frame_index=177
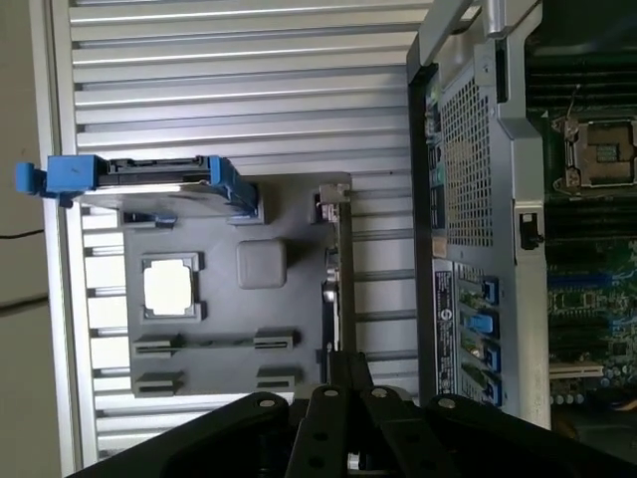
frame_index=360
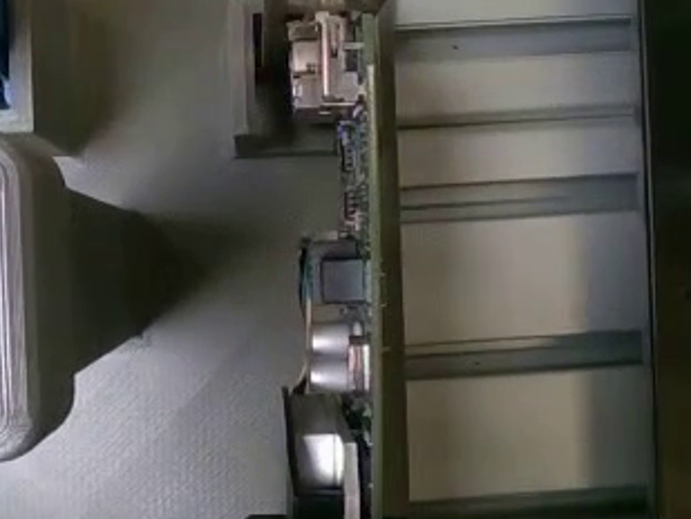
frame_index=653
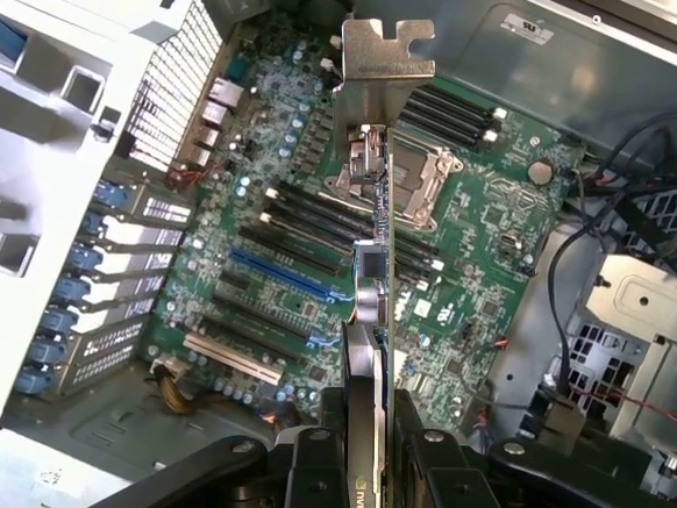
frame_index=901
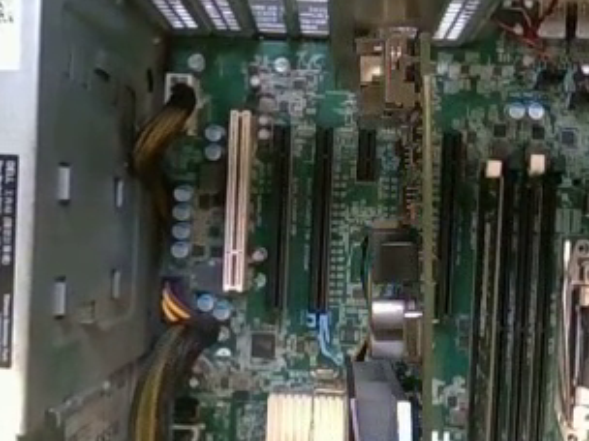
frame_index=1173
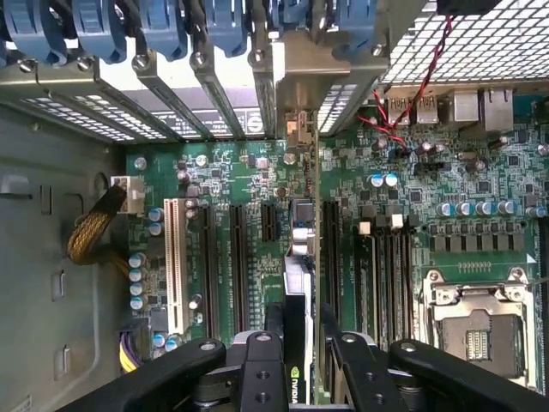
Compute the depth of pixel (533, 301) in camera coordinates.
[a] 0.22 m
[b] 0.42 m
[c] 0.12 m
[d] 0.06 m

[a]

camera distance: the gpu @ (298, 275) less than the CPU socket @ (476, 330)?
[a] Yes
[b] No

[a]

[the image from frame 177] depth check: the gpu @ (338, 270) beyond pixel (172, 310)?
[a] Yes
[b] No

[b]

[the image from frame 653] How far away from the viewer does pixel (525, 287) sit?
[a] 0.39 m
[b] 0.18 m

[a]

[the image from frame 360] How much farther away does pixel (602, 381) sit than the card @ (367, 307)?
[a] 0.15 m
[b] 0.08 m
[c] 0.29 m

[b]

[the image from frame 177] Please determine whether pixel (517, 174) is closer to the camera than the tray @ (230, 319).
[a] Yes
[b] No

[a]

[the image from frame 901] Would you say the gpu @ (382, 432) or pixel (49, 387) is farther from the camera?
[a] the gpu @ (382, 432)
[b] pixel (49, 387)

[b]

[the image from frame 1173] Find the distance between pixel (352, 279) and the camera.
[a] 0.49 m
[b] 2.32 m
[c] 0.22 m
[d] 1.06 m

[c]

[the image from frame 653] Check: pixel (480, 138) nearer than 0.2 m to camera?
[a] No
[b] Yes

[a]

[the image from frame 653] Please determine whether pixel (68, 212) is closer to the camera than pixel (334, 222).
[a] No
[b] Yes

[b]

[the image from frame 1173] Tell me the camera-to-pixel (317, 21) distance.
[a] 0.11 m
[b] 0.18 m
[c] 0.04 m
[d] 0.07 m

[a]

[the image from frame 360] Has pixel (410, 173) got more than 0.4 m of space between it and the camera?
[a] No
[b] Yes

[a]

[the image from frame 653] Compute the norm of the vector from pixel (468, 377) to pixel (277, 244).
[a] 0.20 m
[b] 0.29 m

[a]

